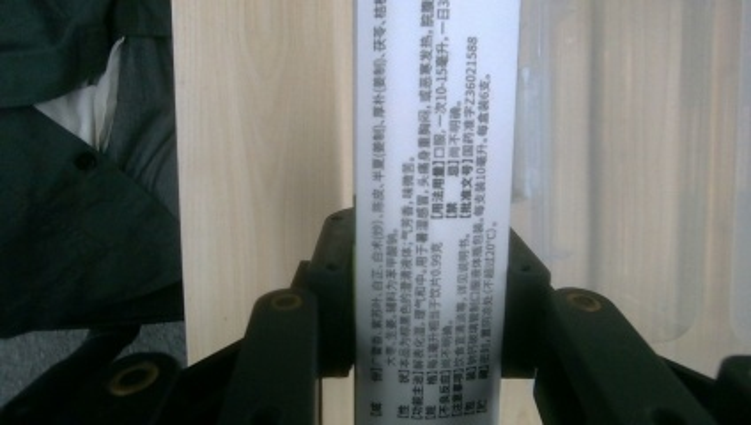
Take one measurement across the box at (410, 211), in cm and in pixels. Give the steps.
Actual span ≈ 2.9 cm
Edge pixels: (357, 211), (509, 212)
Span in the image = √((509 − 357)² + (212 − 211)²) = 152 px
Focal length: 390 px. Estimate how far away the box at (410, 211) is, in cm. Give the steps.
Depth = focal length × actual span ÷ span in the image = 390 × 2.9 ÷ 152 = 7.4 cm
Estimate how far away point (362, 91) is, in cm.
6.7
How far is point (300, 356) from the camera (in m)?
0.058
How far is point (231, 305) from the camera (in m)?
0.277
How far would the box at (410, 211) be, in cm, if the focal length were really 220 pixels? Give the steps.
Depth = focal length × actual span ÷ span in the image = 220 × 2.9 ÷ 152 = 4.2 cm
